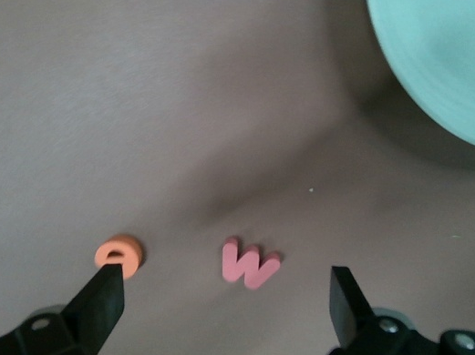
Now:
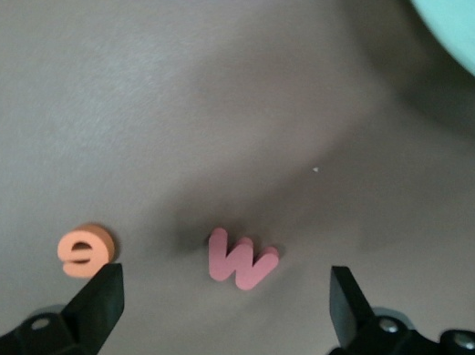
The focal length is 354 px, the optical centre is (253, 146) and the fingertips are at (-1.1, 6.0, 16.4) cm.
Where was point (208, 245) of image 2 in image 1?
[222, 251]
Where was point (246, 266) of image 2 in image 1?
[253, 269]
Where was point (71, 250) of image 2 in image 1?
[106, 257]
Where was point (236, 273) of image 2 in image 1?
[245, 275]
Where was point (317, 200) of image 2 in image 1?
[311, 214]
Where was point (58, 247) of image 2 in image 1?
[96, 254]
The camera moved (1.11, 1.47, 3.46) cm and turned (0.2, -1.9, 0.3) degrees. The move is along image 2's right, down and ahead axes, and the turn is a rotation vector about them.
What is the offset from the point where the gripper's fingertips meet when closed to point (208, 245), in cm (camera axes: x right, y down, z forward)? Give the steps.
In image 1: (222, 251)
Lens distortion: small
With the camera's turn undone = (222, 251) rotated by (-0.2, 1.9, -0.3) degrees = (234, 252)
Parallax in x = 234 − 208 = 26 px
Pixels from centre = 234 − 253 = -19 px
Depth = (focal length × move right − pixels from centre × move ahead) / parallax = (354 × 1.11 − (-19) × 3.46) / 26 = (392.94 − (-65.74)) / 26 = 458.68 / 26 = 17.6 cm
Right of the camera = (x − centre x) × depth / focal length = (208 − 253) × 17.6 / 354 = -2.2 cm
Down from the camera = (y − centre y) × depth / focal length = (245 − 146) × 17.6 / 354 = 4.9 cm
Offset = (right, down, depth) − fingertips = (-2.2, 4.9, 17.6) − (-1.1, 6.0, 16.4) = (-1.1, -1.1, 1.2) cm
Is that point where the fingertips would close? maybe
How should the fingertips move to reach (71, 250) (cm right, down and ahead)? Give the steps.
In image 1: (106, 257)
Lens distortion: small
With the camera's turn undone = (106, 257) rotated by (-0.2, 1.9, -0.3) degrees = (120, 258)
Parallax in x = 120 − 71 = 49 px
Pixels from centre = 120 − 253 = -133 px
Depth = (focal length × move right − pixels from centre × move ahead) / parallax = (354 × 1.11 − (-133) × 3.46) / 49 = (392.94 − (-460.18)) / 49 = 853.12 / 49 = 17.4 cm
Right of the camera = (x − centre x) × depth / focal length = (71 − 253) × 17.4 / 354 = -8.9 cm
Down from the camera = (y − centre y) × depth / focal length = (250 − 146) × 17.4 / 354 = 5.1 cm
Offset = (right, down, depth) − fingertips = (-8.9, 5.1, 17.4) − (-1.1, 6.0, 16.4) = (-7.8, -0.9, 1.0) cm
Is that point where the fingertips would close? no
